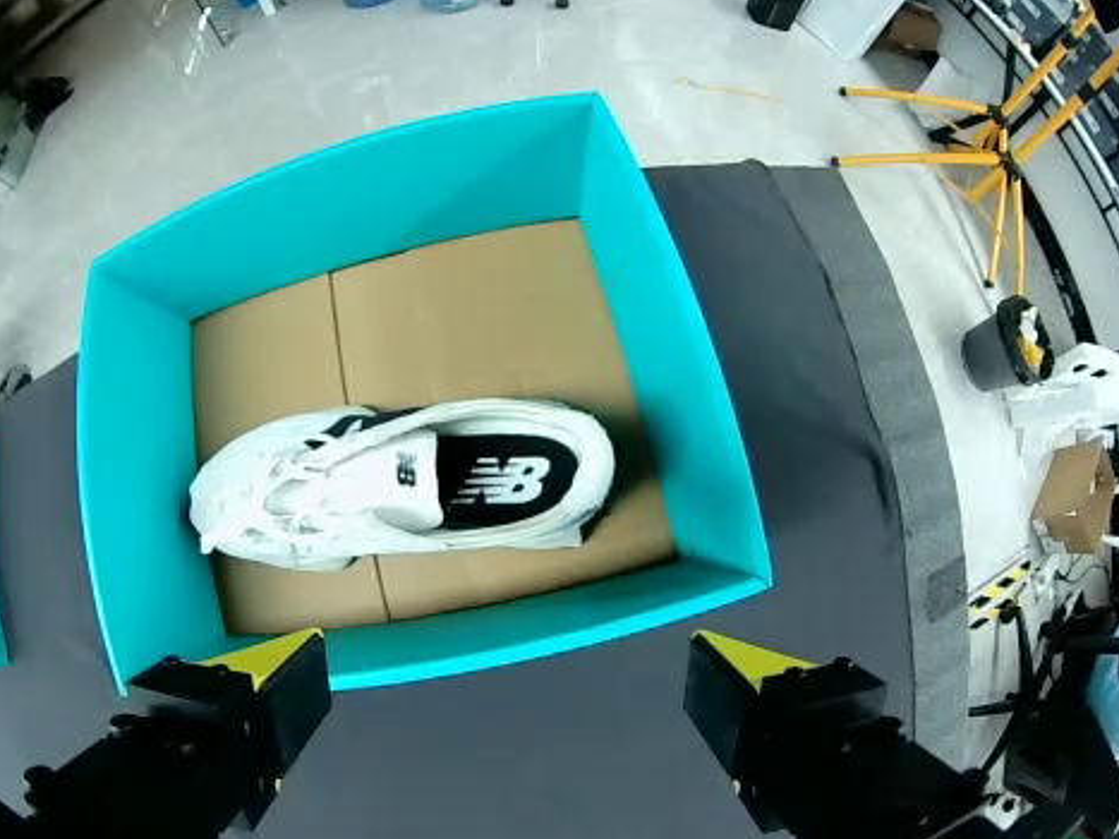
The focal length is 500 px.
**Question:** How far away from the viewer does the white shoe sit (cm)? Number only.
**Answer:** 27.1

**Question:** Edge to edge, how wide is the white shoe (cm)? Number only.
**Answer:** 7.6

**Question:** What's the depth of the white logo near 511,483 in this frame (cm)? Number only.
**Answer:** 30.6

